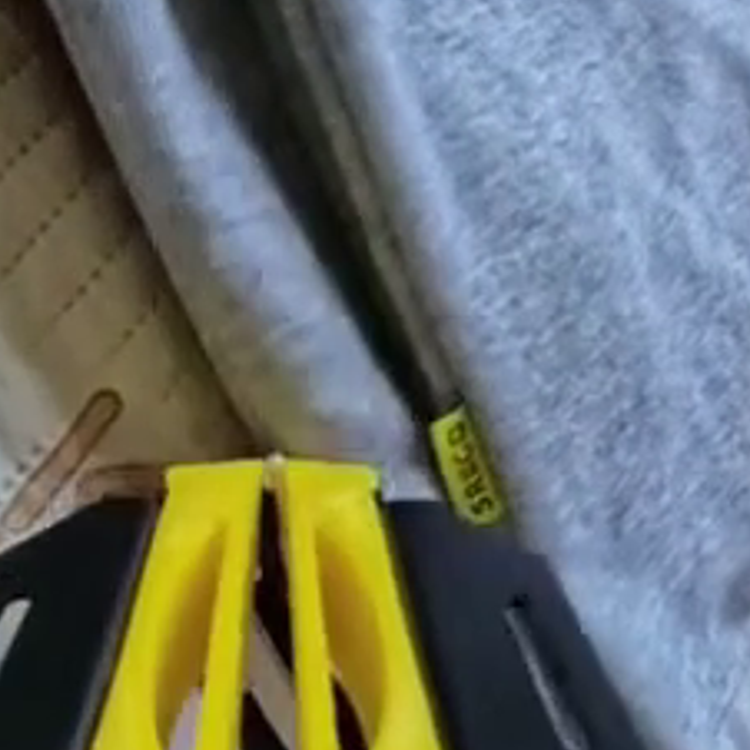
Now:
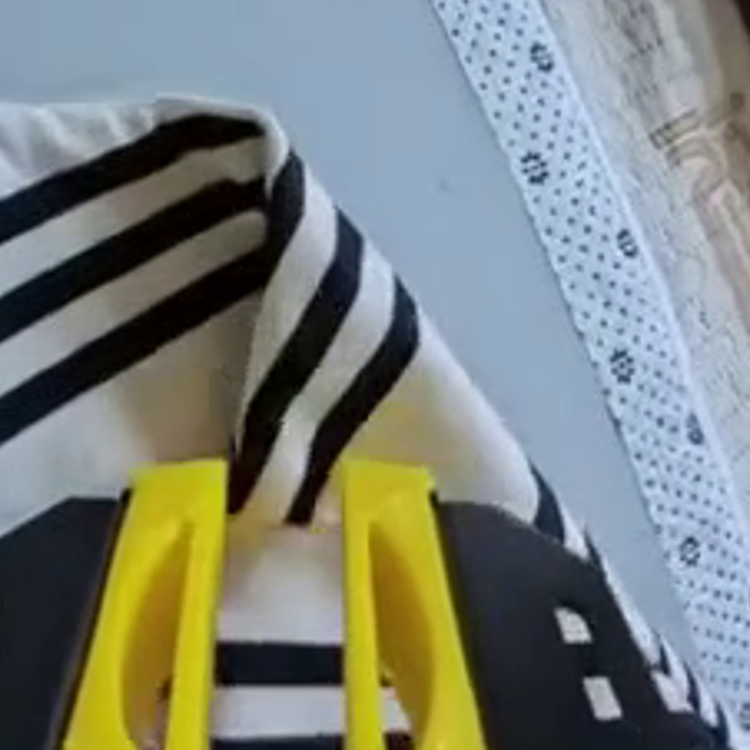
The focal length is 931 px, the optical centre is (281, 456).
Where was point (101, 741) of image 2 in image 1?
moved
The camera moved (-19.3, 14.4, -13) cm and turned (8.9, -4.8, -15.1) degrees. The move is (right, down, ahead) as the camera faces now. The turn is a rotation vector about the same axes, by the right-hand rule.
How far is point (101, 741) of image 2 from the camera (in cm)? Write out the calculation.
Same point in image 1: it moved, so can't triangulate
Depth: about 8.2 cm
